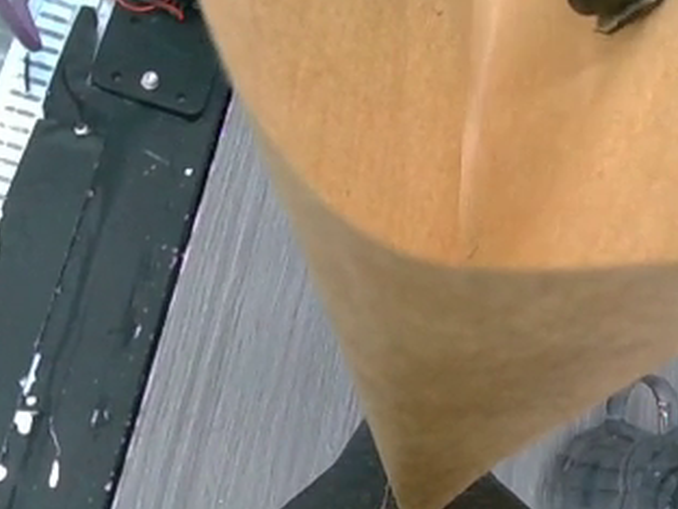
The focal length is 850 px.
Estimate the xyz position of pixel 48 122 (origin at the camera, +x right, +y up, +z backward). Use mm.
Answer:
(-172, 78, -535)

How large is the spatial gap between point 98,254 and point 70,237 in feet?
0.06

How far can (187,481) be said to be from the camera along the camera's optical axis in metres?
0.49

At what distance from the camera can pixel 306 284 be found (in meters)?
0.54

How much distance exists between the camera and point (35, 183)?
1.716 feet

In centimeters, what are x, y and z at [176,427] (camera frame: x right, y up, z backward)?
(-9.4, -10.2, -50.2)

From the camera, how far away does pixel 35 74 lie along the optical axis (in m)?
0.54

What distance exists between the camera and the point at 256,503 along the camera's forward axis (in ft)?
1.64

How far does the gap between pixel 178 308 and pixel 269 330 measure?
0.183 ft

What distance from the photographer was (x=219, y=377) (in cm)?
51.6

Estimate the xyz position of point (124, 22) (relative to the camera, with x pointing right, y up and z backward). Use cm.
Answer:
(-13.3, 14.5, -56.1)

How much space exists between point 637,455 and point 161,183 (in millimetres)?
328

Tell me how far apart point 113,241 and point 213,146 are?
0.09 meters

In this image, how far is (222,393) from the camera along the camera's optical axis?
1.684ft

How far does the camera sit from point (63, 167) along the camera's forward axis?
1.735 ft

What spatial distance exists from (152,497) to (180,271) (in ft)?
0.44

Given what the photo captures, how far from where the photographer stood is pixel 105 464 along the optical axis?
488 mm
